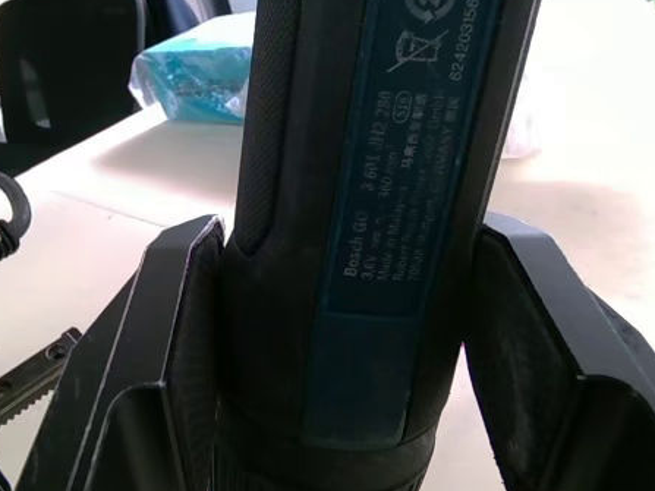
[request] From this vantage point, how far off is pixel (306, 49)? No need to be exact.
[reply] 6 cm
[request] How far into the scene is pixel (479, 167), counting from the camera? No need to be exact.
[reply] 7 cm
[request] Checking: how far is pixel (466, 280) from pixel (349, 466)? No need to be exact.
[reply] 3 cm
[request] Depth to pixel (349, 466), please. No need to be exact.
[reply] 8 cm
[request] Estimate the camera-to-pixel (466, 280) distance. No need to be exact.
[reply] 8 cm
